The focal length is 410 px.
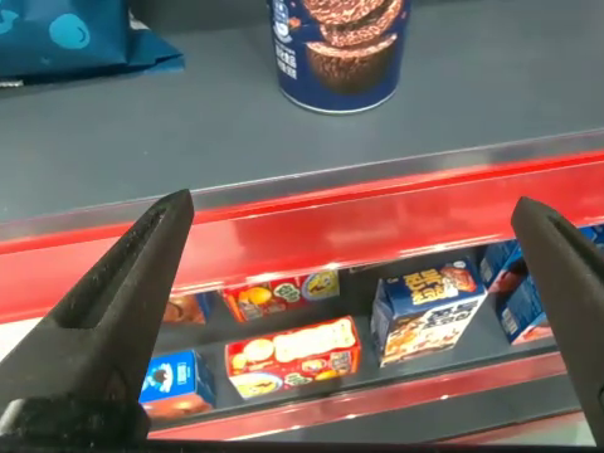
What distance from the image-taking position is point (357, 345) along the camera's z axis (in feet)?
1.51

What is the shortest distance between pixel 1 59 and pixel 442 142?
21.8 cm

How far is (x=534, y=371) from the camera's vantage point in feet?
1.77

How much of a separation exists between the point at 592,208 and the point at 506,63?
0.300 ft

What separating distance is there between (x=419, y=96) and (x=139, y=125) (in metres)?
0.14

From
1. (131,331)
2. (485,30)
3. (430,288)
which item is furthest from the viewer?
(430,288)

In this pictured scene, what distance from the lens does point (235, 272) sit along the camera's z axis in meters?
0.20

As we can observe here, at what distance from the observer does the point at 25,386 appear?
6.8 cm

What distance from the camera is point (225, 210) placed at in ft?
0.60

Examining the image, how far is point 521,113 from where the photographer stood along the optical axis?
0.20 metres

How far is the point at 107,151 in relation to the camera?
201 mm

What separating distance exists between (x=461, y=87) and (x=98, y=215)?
0.619 ft

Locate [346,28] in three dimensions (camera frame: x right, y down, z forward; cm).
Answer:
(1.9, -8.3, 17.2)

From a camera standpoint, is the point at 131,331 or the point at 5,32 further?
the point at 5,32

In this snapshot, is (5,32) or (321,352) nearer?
(5,32)

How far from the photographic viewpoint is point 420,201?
18.8 cm

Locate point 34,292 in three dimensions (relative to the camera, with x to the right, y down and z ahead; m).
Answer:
(-0.120, 0.030, 0.188)

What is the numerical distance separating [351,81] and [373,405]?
1.454ft

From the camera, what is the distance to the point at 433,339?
0.48 meters

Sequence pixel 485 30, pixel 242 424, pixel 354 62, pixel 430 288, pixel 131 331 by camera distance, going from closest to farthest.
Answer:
pixel 131 331 → pixel 354 62 → pixel 485 30 → pixel 430 288 → pixel 242 424

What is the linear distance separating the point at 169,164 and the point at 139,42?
98mm

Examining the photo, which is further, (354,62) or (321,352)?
(321,352)

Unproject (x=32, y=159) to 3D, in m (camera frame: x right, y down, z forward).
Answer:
(-0.129, -0.032, 0.202)
